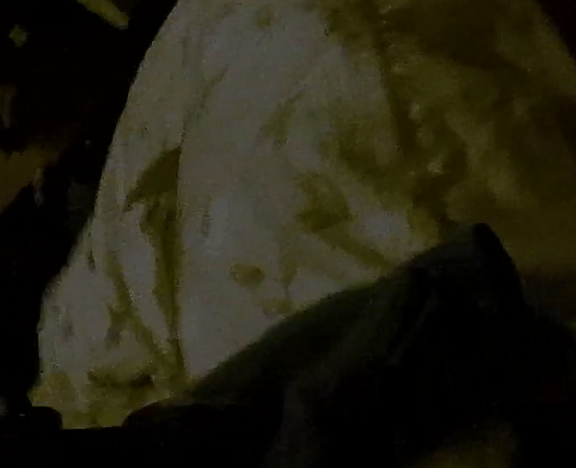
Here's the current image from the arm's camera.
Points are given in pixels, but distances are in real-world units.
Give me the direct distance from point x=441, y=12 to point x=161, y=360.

Approximately 26.3 cm.

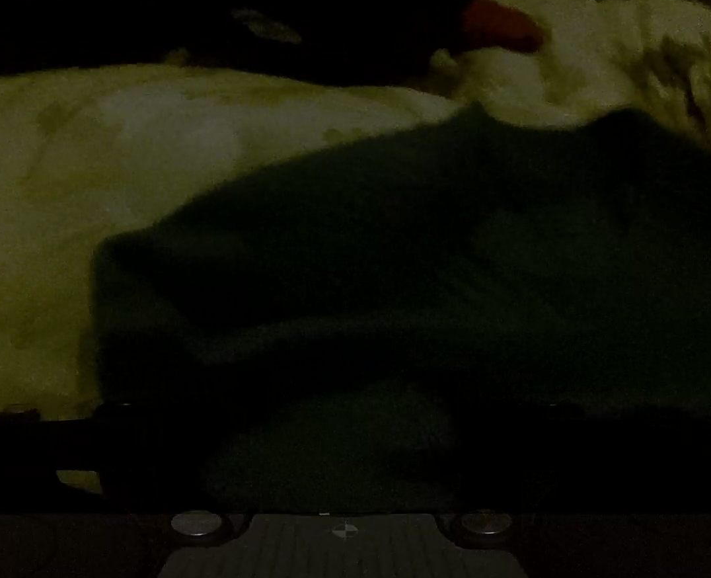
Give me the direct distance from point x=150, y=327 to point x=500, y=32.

Approximately 44.6 cm.

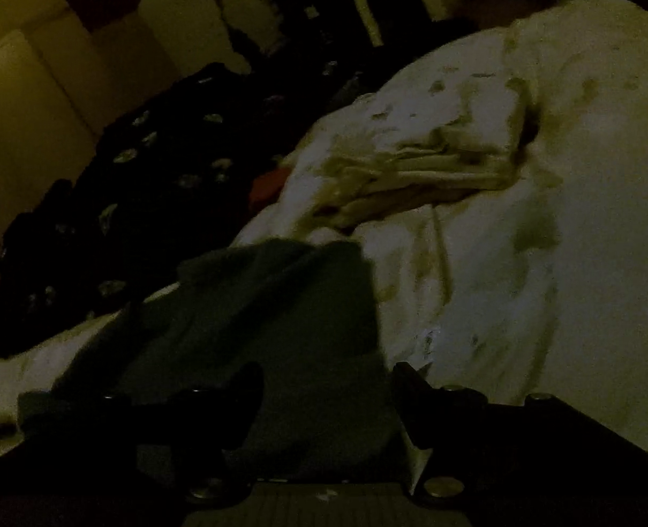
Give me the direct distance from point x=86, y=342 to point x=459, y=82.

Approximately 47.7 cm.

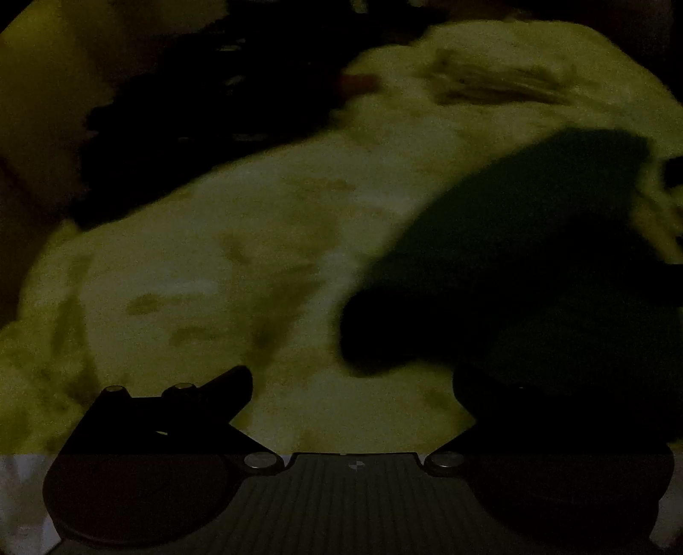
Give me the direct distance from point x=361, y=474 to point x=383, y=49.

Approximately 89.3 cm.

